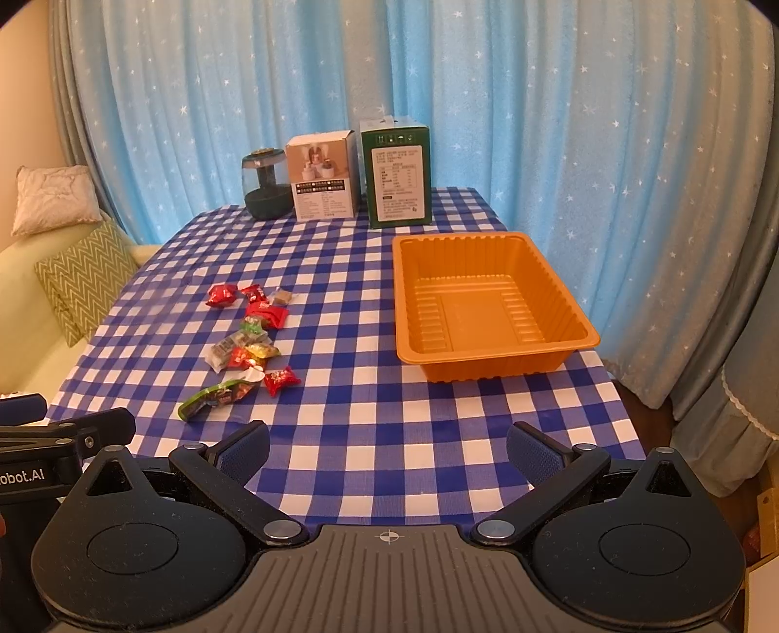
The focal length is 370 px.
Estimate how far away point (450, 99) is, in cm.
75.5
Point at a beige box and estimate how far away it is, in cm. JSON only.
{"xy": [320, 161], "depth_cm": 68.7}
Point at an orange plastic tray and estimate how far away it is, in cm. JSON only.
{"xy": [482, 306], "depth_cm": 49.4}
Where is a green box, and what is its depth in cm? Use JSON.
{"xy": [396, 146], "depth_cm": 59.9}
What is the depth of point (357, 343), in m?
0.455
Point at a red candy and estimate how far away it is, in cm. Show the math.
Position in the image: (280, 379)
Opposite edges: (266, 387), (293, 372)
Span in pixels = sqrt((293 - 266)^2 + (387 - 372)^2) = 31 px
True span: about 3.5 cm
Depth = focal length * true span / span in pixels = 370 * 3.5 / 31 = 41.8 cm
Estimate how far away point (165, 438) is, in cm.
35.1
